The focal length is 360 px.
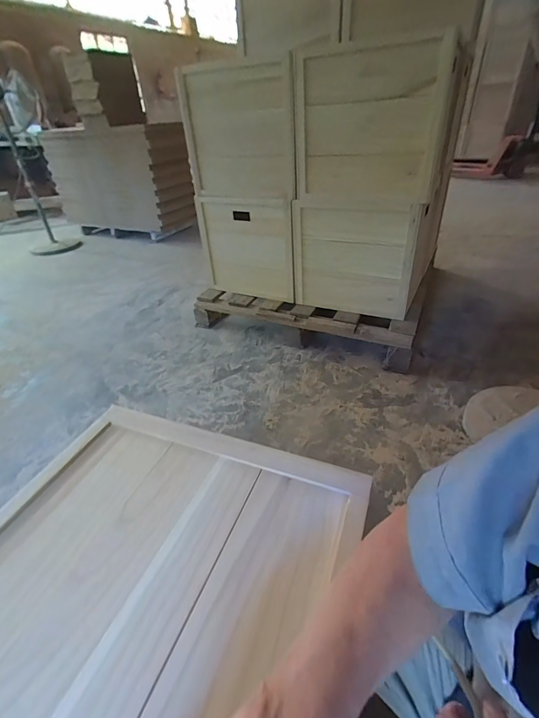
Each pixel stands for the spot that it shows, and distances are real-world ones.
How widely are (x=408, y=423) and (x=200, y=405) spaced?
76.8 cm

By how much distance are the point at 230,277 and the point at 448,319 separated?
42.86 inches

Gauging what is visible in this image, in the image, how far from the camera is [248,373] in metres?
1.540

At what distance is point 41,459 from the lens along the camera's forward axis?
3.995 ft

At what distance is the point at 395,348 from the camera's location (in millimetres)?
1459

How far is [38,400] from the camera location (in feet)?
5.023

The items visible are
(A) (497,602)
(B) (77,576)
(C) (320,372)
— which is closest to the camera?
(A) (497,602)

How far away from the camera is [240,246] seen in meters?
1.694

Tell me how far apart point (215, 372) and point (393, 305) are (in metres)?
0.820

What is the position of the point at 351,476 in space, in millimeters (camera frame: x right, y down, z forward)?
(113, 162, 490)

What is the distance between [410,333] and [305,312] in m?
0.458

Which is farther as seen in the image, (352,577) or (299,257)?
(299,257)

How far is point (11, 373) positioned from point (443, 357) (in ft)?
6.565

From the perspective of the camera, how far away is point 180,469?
525 mm

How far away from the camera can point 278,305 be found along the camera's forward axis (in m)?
1.742

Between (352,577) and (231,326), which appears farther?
(231,326)

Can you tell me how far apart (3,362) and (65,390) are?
1.551 feet

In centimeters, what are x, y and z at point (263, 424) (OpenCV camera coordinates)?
(-2.2, 23.5, 127.8)

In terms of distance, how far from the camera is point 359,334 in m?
1.503

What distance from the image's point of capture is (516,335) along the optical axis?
1.745 metres

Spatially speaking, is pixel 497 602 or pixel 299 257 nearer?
pixel 497 602

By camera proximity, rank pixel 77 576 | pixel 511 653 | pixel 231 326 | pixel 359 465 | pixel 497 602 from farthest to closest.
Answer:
pixel 231 326 > pixel 359 465 > pixel 77 576 > pixel 497 602 > pixel 511 653

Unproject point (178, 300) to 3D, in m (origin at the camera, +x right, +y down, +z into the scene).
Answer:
(-0.566, -0.367, 2.224)
